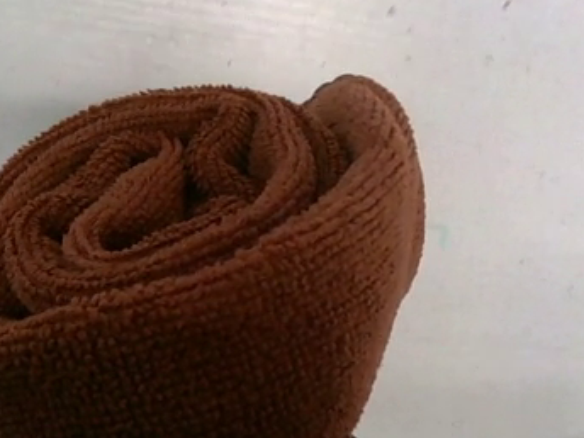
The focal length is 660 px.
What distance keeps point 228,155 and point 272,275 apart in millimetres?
29

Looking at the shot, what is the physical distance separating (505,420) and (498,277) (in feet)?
0.222

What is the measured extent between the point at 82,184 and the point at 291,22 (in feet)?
0.429

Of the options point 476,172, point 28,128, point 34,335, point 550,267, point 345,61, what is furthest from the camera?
point 550,267

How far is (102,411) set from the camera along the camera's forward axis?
0.225 ft

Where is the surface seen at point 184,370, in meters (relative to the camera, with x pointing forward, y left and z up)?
(0.069, 0.012, -0.016)

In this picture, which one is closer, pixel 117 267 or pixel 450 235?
pixel 117 267

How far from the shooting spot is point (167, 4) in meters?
0.191

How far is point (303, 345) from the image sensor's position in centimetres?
7.4

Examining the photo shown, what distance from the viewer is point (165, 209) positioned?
8.8 cm

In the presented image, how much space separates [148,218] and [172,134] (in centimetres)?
1.8

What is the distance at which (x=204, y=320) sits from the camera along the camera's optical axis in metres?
0.069

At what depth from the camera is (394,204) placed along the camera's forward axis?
84mm

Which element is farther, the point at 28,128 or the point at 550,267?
the point at 550,267

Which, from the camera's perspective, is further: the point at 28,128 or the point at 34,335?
the point at 28,128

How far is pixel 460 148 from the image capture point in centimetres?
24.1

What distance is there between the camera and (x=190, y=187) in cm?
9.3

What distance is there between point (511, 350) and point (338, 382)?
0.709ft

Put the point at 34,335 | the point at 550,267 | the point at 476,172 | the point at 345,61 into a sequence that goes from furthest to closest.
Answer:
the point at 550,267 > the point at 476,172 > the point at 345,61 > the point at 34,335

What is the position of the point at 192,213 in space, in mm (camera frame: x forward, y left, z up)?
(90, 14, 1)

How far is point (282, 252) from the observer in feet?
0.238

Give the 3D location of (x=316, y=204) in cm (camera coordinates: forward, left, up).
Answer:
(7.9, -0.3, 0.2)

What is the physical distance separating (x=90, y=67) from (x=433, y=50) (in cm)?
11.2
